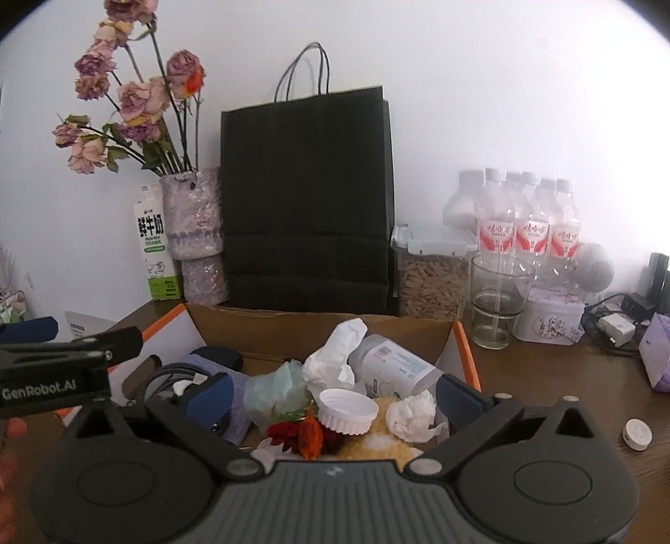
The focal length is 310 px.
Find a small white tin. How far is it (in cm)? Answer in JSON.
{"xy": [549, 322], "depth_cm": 35.6}
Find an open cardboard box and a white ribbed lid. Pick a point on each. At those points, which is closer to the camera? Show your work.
Open cardboard box: at (318, 331), depth ≈ 33.9 cm
White ribbed lid: at (346, 410), depth ≈ 19.2 cm
Depths: 19.2 < 33.9
Closer: white ribbed lid
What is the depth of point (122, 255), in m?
0.689
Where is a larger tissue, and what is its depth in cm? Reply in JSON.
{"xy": [335, 356], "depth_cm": 26.2}
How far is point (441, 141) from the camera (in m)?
0.421
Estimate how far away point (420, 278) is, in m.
0.410
